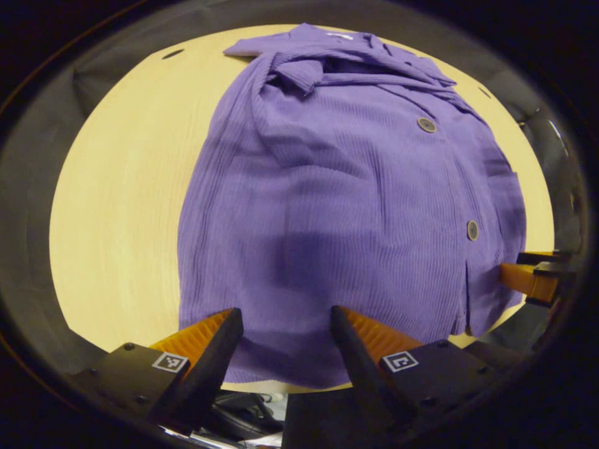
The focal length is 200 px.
For the hem at (276, 375) and the pale wooden desk at (126, 206), whose distance to the camera is larger? -> the pale wooden desk
What is the true 3D distance from the pale wooden desk at (126, 206) to the purple shirt at (339, 212), in centimetres? -> 20.1 cm
How much distance separates the camera from the purple shirt at (339, 212), in centimetres? -> 13.6 cm
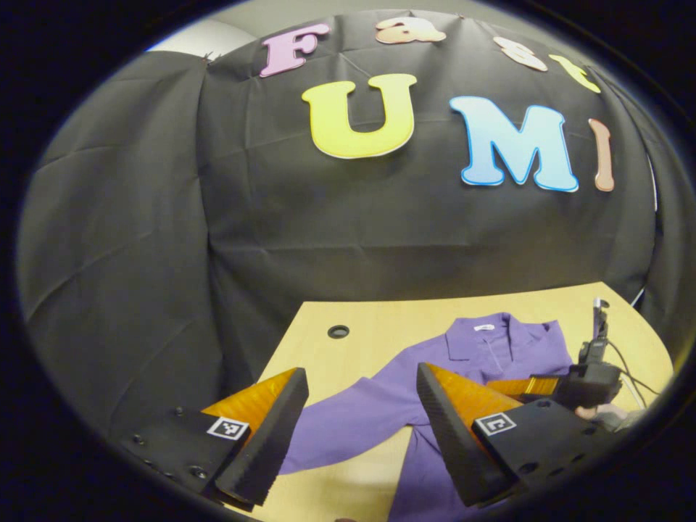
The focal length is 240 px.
For the table at (389, 330) and the point at (349, 223), whose distance to the camera is larger? -> the point at (349, 223)
What is the true 3D distance from the point at (309, 331) to the table at (389, 330), in centimetres? -> 22.7 cm
How much distance separates the camera from the point at (502, 204), in centimetres? -> 54.0 cm
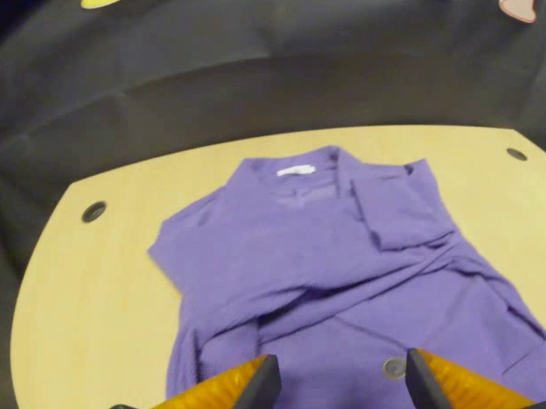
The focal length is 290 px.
For the point at (168, 77) and the purple buttoned garment at (340, 288), whose distance to the camera is larger? -> the point at (168, 77)
What is the true 3D distance from the point at (168, 77) to the purple buttoned garment at (340, 288), in centimetres? -> 55.1 cm
How much distance separates the camera from the point at (202, 86), in centimetres? -> 52.3 cm
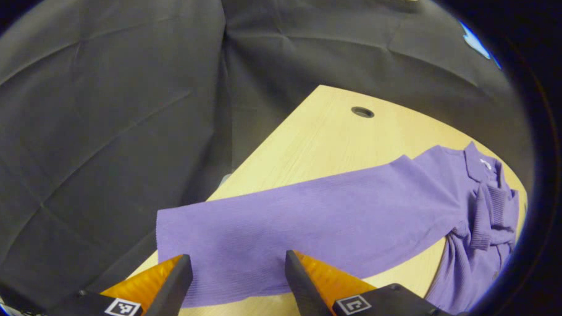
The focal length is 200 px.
For the table at (323, 128) and the outstretched sleeve at (311, 227), whose distance to the camera is larger? -> the table
What is the true 3D distance from the point at (276, 27) to the point at (89, 186), in centimetres? -> 87.2 cm
How much distance separates the camera from the point at (272, 100), in centimetres? -> 82.8 cm
